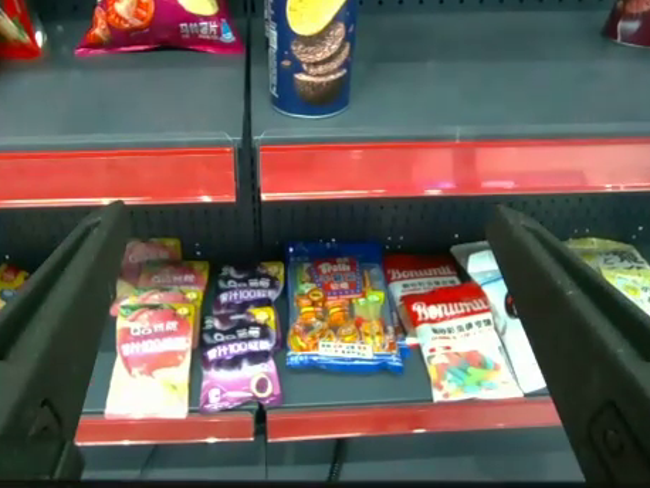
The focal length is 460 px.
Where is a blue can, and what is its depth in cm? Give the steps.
Position in the image: (310, 48)
Endpoints: (268, 47), (354, 47)
Apparent size = 354 - 268 = 86 px
True size ~ 6.4 cm
Depth = focal length * true size / apparent size = 460 * 6.4 / 86 = 34.2 cm
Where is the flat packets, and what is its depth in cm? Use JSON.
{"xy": [341, 311], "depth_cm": 68.9}
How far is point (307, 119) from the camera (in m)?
0.35
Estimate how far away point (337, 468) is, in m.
0.93
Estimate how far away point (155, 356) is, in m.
0.64
